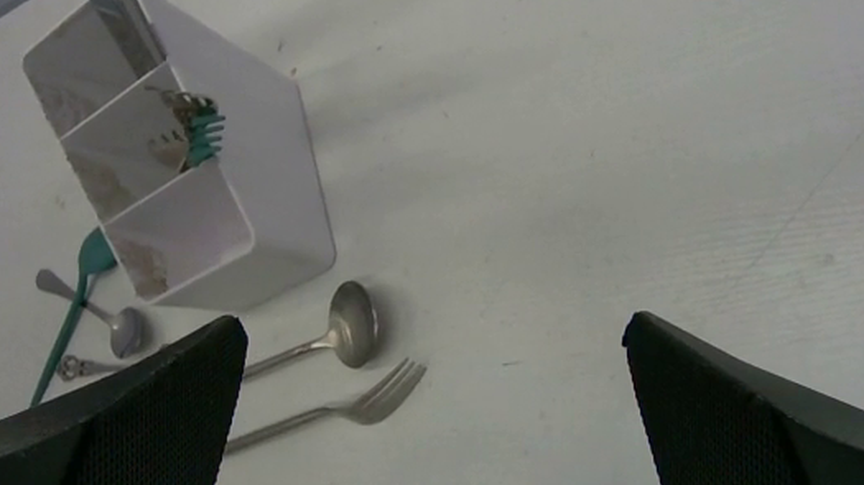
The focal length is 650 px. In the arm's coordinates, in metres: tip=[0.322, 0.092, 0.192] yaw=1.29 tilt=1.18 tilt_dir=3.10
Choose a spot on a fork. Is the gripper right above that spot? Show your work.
Fork: at (380, 401)
Going straight down, the gripper lands at: (634, 354)
Gap right in the image ≈ -0.140 m
Gap up in the image ≈ -0.022 m
Image right, in the arm's axes = (cos(yaw), sin(yaw)) = (cos(1.29), sin(1.29)) = (0.277, 0.961)
Image up, in the arm's axes = (-sin(yaw), cos(yaw)) = (-0.961, 0.277)
Move = gap right · image right + gap up · image up = -0.140 · (0.277, 0.961) + (-0.022) · (-0.961, 0.277) = (-0.018, -0.141) m
Goal = tip + move = (0.322, 0.092) + (-0.018, -0.141) = (0.304, -0.049) m
Length of the move = √((-0.018)² + (-0.141)²) = 0.142 m
Lined up (within 0.02 m)? 0.142 ≥ 0.02, so no
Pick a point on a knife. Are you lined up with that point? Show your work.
Knife: at (142, 56)
Going straight down, the gripper lands at: (634, 354)
Gap right in the image ≈ -0.212 m
Gap up in the image ≈ 0.152 m
Image right, in the arm's axes = (cos(yaw), sin(yaw)) = (cos(1.29), sin(1.29)) = (0.277, 0.961)
Image up, in the arm's axes = (-sin(yaw), cos(yaw)) = (-0.961, 0.277)
Move = gap right · image right + gap up · image up = -0.212 · (0.277, 0.961) + 0.152 · (-0.961, 0.277) = (-0.205, -0.162) m
Goal = tip + move = (0.322, 0.092) + (-0.205, -0.162) = (0.117, -0.070) m
Length of the move = √((-0.205)² + (-0.162)²) = 0.261 m
Lined up (within 0.02 m)? 0.261 ≥ 0.02, so no
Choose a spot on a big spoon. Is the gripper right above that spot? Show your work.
Big spoon: at (351, 336)
Going straight down, the gripper lands at: (634, 354)
Gap right in the image ≈ -0.148 m
Gap up in the image ≈ 0.014 m
Image right, in the arm's axes = (cos(yaw), sin(yaw)) = (cos(1.29), sin(1.29)) = (0.277, 0.961)
Image up, in the arm's axes = (-sin(yaw), cos(yaw)) = (-0.961, 0.277)
Move = gap right · image right + gap up · image up = -0.148 · (0.277, 0.961) + 0.014 · (-0.961, 0.277) = (-0.054, -0.138) m
Goal = tip + move = (0.322, 0.092) + (-0.054, -0.138) = (0.268, -0.046) m
Length of the move = √((-0.054)² + (-0.138)²) = 0.148 m
Lined up (within 0.02 m)? 0.148 ≥ 0.02, so no
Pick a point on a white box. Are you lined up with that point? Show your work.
White box: at (219, 234)
Going straight down, the gripper lands at: (634, 354)
Gap right in the image ≈ -0.235 m
Gap up in the image ≈ 0.077 m
Image right, in the arm's axes = (cos(yaw), sin(yaw)) = (cos(1.29), sin(1.29)) = (0.277, 0.961)
Image up, in the arm's axes = (-sin(yaw), cos(yaw)) = (-0.961, 0.277)
Move = gap right · image right + gap up · image up = -0.235 · (0.277, 0.961) + 0.077 · (-0.961, 0.277) = (-0.139, -0.205) m
Goal = tip + move = (0.322, 0.092) + (-0.139, -0.205) = (0.183, -0.113) m
Length of the move = √((-0.139)² + (-0.205)²) = 0.248 m
Lined up (within 0.02 m)? 0.248 ≥ 0.02, so no
